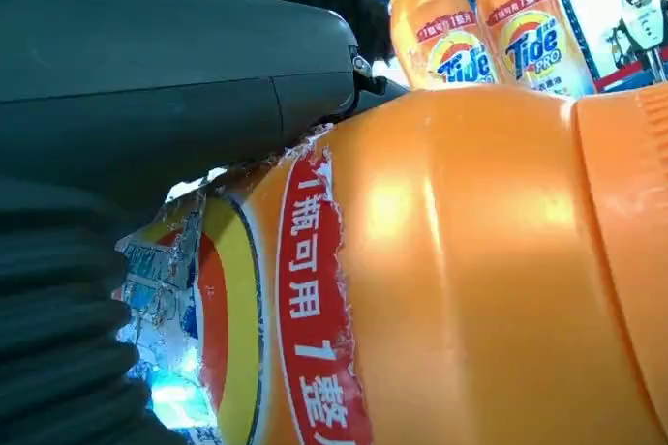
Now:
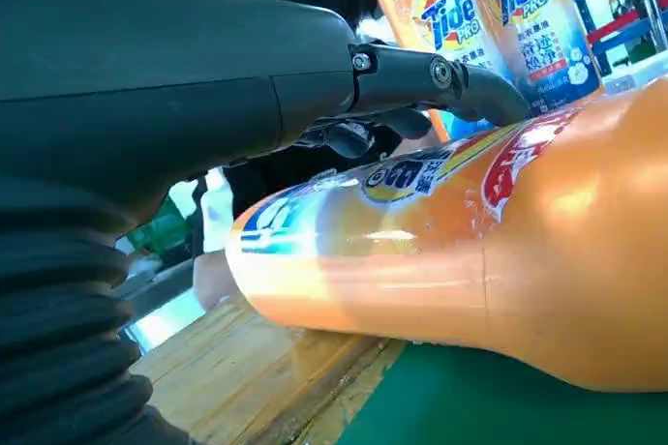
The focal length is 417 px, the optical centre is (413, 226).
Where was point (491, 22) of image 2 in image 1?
[505, 77]
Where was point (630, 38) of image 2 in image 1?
[634, 87]
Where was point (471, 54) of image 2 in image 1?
hidden
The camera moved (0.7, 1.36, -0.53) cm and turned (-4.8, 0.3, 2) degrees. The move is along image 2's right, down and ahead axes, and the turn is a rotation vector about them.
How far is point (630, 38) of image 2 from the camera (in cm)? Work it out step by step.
Match in image 1: (634, 87)
Lens distortion: small
Corrected for the turn = (634, 87) rotated by (4.8, -0.3, -2) degrees = (633, 39)
Parallax in x = 633 - 630 = 3 px, too small to triangulate
Depth by eye ~ 208.1 cm
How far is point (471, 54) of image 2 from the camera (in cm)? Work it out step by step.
Match in image 1: hidden, so can't triangulate
Depth by eye ~ 37.5 cm
